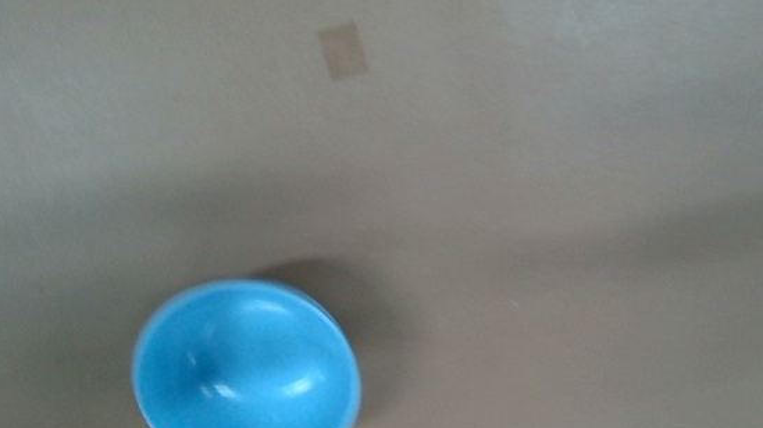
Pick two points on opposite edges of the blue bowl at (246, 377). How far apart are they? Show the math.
Real span ≈ 13.4 cm
Edges: (134, 380), (359, 380)
Span in the image = 359 - 134 = 225 px
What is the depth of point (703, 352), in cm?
40.9
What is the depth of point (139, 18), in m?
0.31
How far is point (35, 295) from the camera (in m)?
0.36
